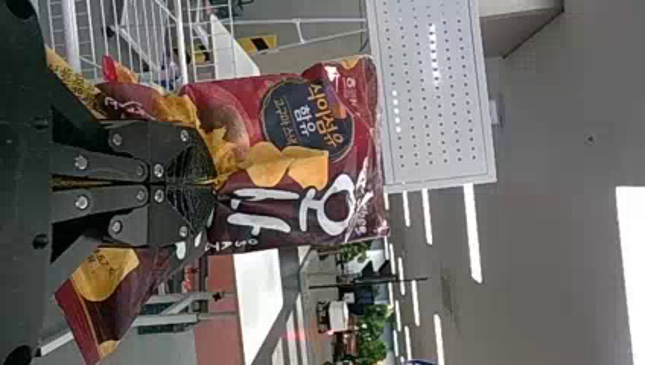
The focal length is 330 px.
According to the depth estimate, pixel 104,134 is 12 centimetres from the camera.
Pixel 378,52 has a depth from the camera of 58 centimetres.
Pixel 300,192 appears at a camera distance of 24 centimetres.
